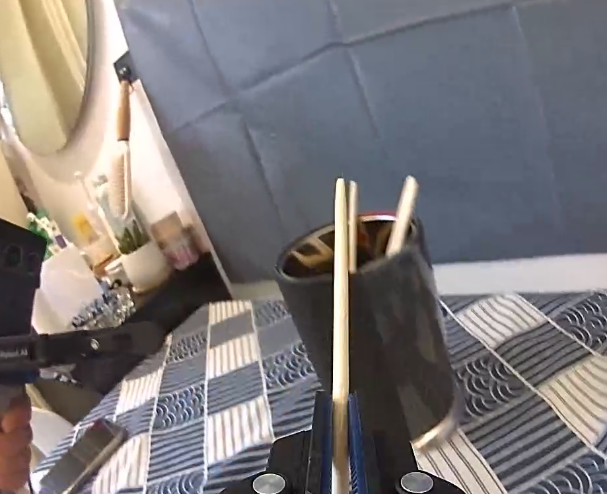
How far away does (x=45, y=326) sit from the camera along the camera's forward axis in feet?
1.796

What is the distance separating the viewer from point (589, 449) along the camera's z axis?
206 millimetres

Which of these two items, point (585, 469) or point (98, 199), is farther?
point (98, 199)

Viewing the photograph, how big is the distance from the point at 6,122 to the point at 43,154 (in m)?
0.255

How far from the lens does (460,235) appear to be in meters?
0.492

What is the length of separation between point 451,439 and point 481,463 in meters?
0.036

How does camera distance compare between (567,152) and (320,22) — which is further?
(320,22)

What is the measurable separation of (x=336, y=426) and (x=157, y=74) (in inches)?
26.57

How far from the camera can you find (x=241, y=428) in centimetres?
37.3

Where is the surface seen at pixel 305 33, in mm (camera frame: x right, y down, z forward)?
(-2, -274, 468)

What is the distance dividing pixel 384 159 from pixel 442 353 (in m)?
0.291

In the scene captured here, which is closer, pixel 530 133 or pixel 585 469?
pixel 585 469

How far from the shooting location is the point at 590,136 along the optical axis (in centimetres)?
35.0

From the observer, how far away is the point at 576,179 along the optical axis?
14.95 inches

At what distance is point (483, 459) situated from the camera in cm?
24.2

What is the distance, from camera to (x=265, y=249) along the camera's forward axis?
685 millimetres

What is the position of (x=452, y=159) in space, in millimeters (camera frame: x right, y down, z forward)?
(173, -108, 453)

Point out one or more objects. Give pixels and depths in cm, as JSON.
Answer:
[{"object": "dark holder cup", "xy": [372, 327], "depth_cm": 24.0}]
